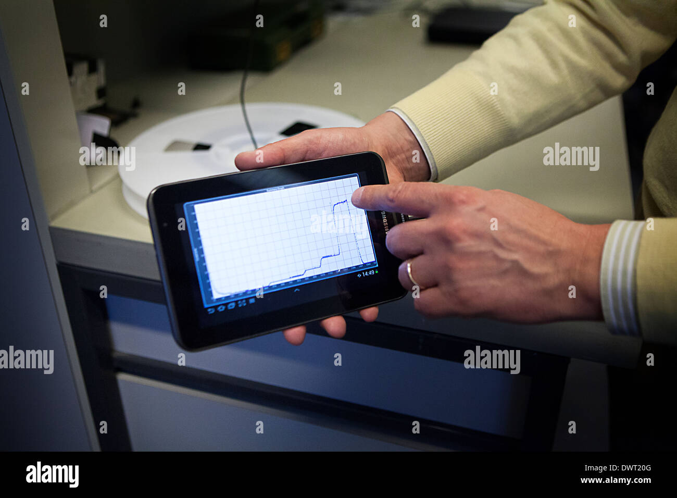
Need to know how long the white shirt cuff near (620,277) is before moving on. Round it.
Looks like 8 cm.

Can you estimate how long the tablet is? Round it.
It's about 19 cm long.

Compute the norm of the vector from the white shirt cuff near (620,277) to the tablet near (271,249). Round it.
The distance is about 25 cm.

